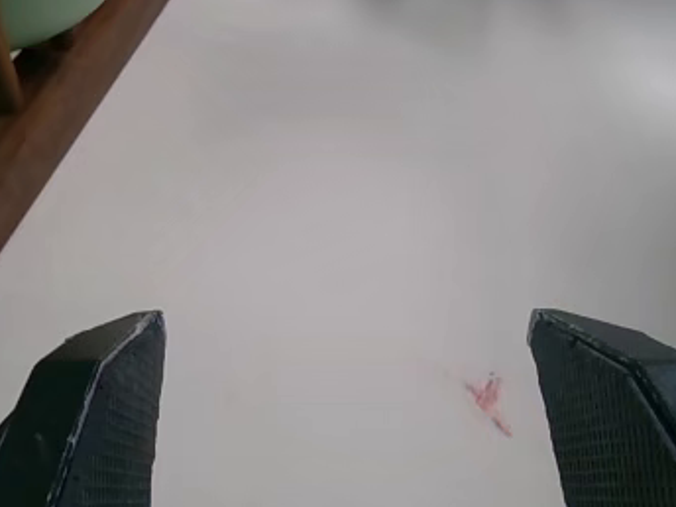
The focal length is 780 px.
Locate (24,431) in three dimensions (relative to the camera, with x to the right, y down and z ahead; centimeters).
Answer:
(-2.9, 1.6, 6.9)

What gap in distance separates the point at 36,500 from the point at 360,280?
0.521 ft

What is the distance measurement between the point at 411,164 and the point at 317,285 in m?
0.062

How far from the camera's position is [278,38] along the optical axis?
30.2 centimetres

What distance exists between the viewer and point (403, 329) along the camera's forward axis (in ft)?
0.677

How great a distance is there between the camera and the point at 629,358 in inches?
3.23

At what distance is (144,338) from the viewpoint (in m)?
0.096

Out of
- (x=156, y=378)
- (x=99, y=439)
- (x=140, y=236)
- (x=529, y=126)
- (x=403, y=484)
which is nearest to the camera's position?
(x=99, y=439)

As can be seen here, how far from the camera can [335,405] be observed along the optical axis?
188 mm

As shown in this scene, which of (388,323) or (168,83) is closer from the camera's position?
(388,323)

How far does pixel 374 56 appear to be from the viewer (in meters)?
0.298

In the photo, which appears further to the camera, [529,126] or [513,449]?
[529,126]

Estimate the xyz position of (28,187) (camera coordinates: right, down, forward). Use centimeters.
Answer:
(-9.1, -2.0, 22.4)

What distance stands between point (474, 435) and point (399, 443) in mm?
18

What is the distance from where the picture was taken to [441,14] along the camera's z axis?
323mm

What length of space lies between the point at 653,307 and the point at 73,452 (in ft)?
0.624

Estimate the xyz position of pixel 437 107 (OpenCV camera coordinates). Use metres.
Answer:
(0.035, -0.051, 0.278)

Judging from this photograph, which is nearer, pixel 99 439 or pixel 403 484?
pixel 99 439

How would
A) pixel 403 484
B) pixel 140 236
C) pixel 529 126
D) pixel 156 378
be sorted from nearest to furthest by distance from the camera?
pixel 156 378 → pixel 403 484 → pixel 140 236 → pixel 529 126

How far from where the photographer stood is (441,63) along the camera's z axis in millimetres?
298

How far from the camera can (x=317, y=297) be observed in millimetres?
212

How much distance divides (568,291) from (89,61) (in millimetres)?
167
